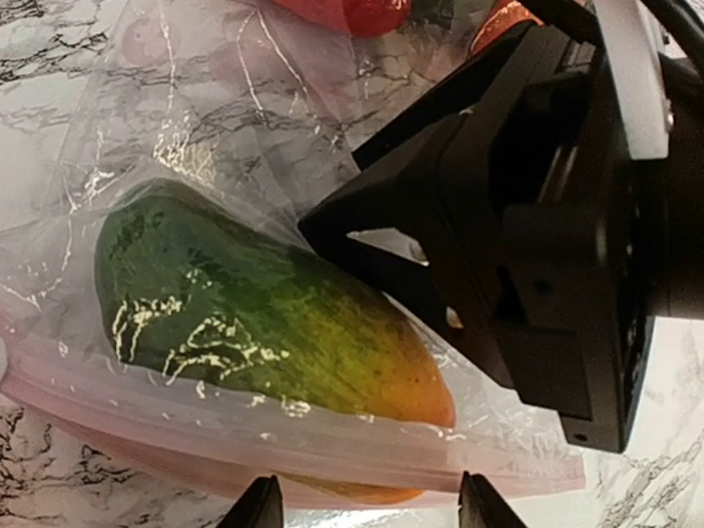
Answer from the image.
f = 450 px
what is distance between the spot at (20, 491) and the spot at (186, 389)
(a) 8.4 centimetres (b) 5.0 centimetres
(a)
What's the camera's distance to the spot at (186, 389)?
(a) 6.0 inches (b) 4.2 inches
(b)
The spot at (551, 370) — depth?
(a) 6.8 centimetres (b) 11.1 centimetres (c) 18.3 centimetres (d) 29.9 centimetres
(a)
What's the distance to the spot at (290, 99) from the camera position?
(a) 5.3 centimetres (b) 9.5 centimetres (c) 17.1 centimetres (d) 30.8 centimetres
(c)
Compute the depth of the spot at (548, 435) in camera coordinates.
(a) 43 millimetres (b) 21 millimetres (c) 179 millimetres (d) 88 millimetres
(c)
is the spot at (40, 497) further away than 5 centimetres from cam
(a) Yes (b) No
(a)
